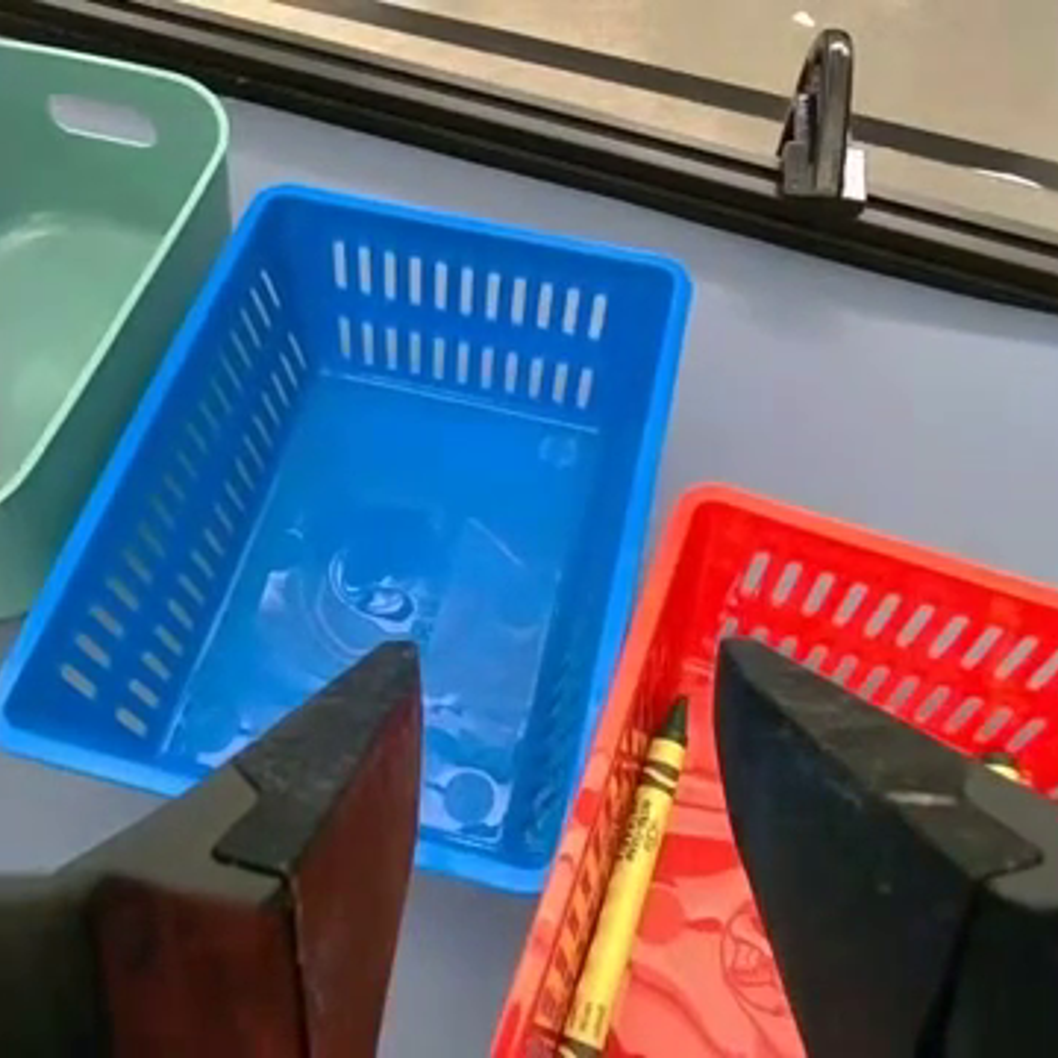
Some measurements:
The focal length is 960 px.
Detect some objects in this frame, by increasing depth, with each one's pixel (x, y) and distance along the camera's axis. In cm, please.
1. yellow crayon: [609, 950], 19.9 cm
2. black clamp: [818, 163], 29.4 cm

